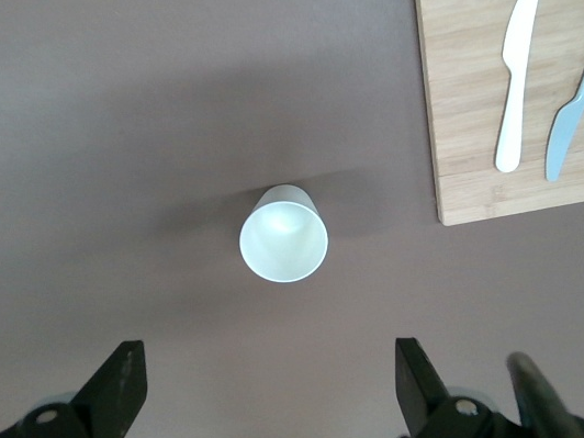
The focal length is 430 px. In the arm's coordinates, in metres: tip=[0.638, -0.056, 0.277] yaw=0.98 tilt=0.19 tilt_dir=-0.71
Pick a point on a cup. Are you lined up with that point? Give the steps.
Cup: at (283, 234)
Going straight down, the gripper lands at: (290, 166)
Gap right in the image ≈ -0.007 m
Gap up in the image ≈ -0.072 m
Image right, in the arm's axes = (cos(yaw), sin(yaw)) = (cos(0.98), sin(0.98)) = (0.557, 0.830)
Image up, in the arm's axes = (-sin(yaw), cos(yaw)) = (-0.830, 0.557)
Move = gap right × image right + gap up × image up = -0.007 × (0.557, 0.830) + (-0.072) × (-0.830, 0.557) = (0.056, -0.046) m
Target = tip + move = (0.638, -0.056) + (0.056, -0.046) = (0.694, -0.102) m
Length of the move = √(0.056² + (-0.046)²) = 0.072 m
Lined up (within 0.02 m)? 0.072 ≥ 0.02, so no
